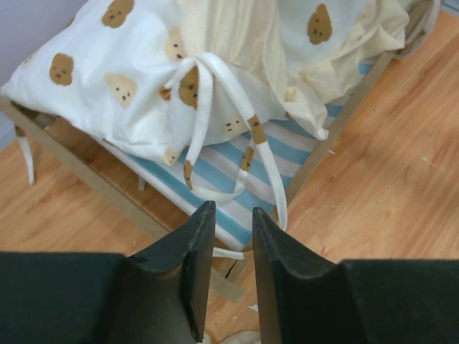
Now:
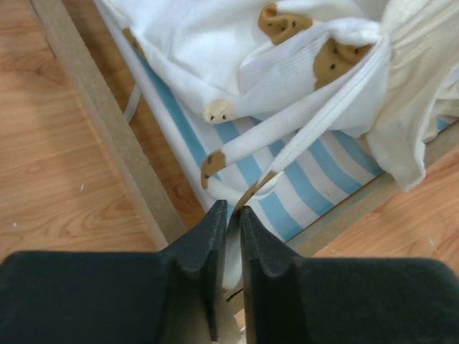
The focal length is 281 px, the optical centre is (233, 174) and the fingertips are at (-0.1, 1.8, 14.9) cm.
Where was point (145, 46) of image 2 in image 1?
[116, 143]
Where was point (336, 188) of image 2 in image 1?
[291, 164]
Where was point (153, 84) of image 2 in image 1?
[135, 161]
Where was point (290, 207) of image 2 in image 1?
[261, 194]
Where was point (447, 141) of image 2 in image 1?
[362, 86]
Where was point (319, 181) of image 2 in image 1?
[277, 165]
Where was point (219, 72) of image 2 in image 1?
[159, 135]
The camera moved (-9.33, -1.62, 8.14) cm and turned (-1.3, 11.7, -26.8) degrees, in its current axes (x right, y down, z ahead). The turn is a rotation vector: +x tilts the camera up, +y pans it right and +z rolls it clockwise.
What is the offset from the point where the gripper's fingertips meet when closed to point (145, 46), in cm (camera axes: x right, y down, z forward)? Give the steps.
Same point in image 1: (116, 143)
Lens distortion: small
Corrected for the turn = (116, 143) rotated by (1.3, -11.7, 26.8) degrees = (75, 64)
Parallax in x = 75 - 145 = -70 px
Pixels from centre = 75 - 233 = -158 px
Depth = (focal length * move right - pixels from centre * move ahead) / parallax = (281 * (-9.33) - (-158) * 8.14) / (-70) = (-2621.73 - (-1286.12)) / (-70) = -1335.61 / (-70) = 19.1 cm
Right of the camera ≈ -6.0 cm
Down from the camera ≈ -8.8 cm
Offset = (right, down, depth) - fingertips = (-6.0, -8.8, 19.1) - (-0.1, 1.8, 14.9) = (-5.9, -10.6, 4.2) cm
Between the fingers? no
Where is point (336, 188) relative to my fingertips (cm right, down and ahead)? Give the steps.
Same point in image 1: (291, 164)
Lens distortion: small
Corrected for the turn = (291, 164) rotated by (1.3, -11.7, 26.8) degrees = (235, 172)
Parallax in x = 235 - 336 = -101 px
Pixels from centre = 235 - 233 = 2 px
Depth = (focal length * move right - pixels from centre * move ahead) / parallax = (281 * (-9.33) - 2 * 8.14) / (-101) = (-2621.73 - 16.28) / (-101) = -2638.01 / (-101) = 26.1 cm
Right of the camera = (x - centre x) * depth / focal length = (336 - 233) * 26.1 / 281 = 9.6 cm
Down from the camera = (y - centre y) * depth / focal length = (188 - 174) * 26.1 / 281 = 1.3 cm
Offset = (right, down, depth) - fingertips = (9.6, 1.3, 26.1) - (-0.1, 1.8, 14.9) = (9.7, -0.5, 11.2) cm
Between the fingers? no
